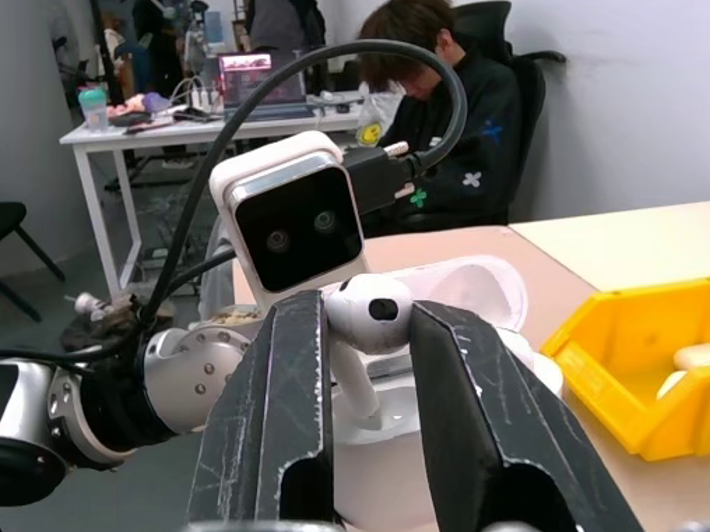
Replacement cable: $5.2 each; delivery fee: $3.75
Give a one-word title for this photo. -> Robotics
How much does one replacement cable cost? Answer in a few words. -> $5.2 each
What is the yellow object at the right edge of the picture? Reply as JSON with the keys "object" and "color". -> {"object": "plastic bin", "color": "yellow"}
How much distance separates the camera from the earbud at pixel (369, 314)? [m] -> About 0.097 m
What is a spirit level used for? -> A spirit level is used to check whether a surface is perfectly horizontal or vertical.
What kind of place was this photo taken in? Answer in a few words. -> An indoor workspace or lab
